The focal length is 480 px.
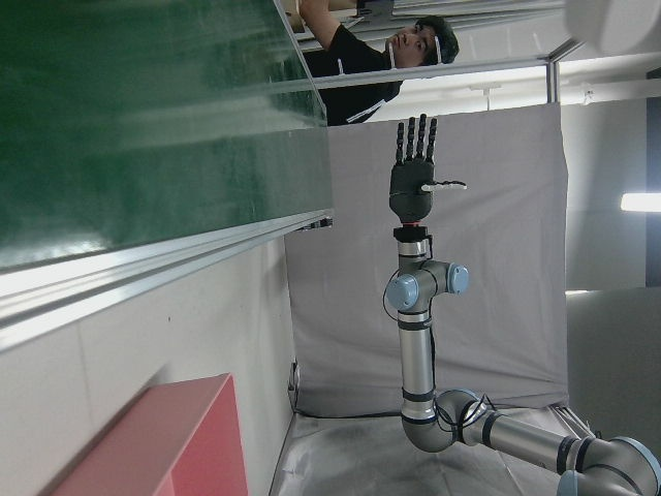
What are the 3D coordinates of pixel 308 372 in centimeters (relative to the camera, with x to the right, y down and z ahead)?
(-8.6, 44.7, 170.9)

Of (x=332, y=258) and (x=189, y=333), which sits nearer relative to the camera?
(x=189, y=333)

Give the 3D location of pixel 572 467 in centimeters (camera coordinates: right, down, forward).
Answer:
(51.4, 46.9, 101.5)

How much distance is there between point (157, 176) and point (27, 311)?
3.59 inches

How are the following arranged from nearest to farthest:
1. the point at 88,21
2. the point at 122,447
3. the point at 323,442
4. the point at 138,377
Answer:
the point at 88,21 < the point at 122,447 < the point at 138,377 < the point at 323,442

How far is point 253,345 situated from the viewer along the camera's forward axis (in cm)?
113.0

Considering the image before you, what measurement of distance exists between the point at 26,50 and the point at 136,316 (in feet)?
1.681

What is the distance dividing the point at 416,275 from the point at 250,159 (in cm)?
84.1

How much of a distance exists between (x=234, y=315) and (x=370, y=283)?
2.404ft

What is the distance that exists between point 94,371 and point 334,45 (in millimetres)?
1490

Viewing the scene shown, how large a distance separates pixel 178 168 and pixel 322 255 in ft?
4.713

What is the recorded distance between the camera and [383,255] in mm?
1638

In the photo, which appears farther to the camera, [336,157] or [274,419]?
[336,157]

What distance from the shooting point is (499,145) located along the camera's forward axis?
5.116ft

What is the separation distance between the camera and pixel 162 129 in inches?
8.22

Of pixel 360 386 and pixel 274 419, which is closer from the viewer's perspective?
pixel 274 419

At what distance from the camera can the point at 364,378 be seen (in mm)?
1687

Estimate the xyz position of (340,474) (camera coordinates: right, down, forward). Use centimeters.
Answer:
(2.2, 62.1, 130.4)

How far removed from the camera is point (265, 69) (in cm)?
47.2

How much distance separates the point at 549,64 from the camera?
151.5 centimetres

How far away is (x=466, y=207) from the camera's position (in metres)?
1.596

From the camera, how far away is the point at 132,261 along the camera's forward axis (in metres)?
0.176

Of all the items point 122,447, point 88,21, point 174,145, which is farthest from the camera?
point 122,447
